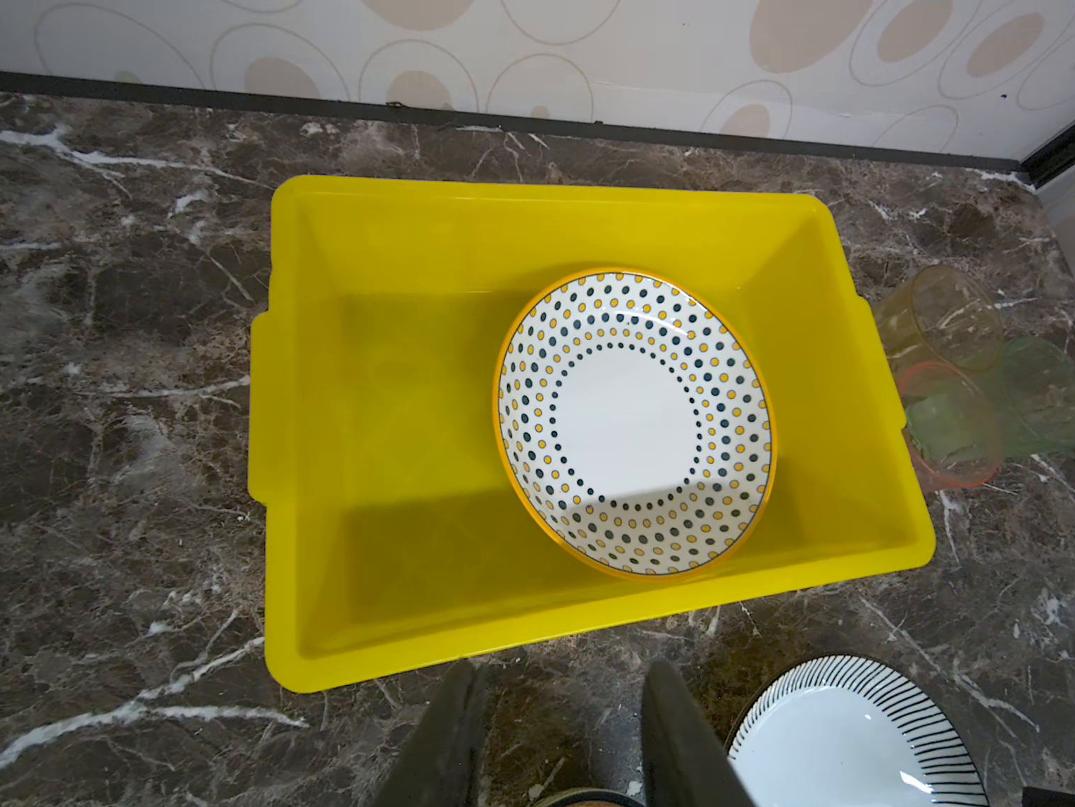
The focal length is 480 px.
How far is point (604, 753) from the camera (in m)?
0.305
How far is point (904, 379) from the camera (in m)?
0.340
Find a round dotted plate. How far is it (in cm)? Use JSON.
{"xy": [633, 415], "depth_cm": 34.3}
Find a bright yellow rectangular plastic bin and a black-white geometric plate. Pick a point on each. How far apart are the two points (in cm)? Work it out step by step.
Bright yellow rectangular plastic bin: pixel (418, 571), depth ≈ 30.3 cm
Black-white geometric plate: pixel (849, 759), depth ≈ 32.0 cm
Gap in the image plane ≈ 31.3 cm
Depth gap = 32.0 − 30.3 = 1.7 cm
Straight-line distance = √(gap in the image plane² + depth gap²) = √(31.3² + 1.7²) = 31.3 cm
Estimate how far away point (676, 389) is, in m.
0.360
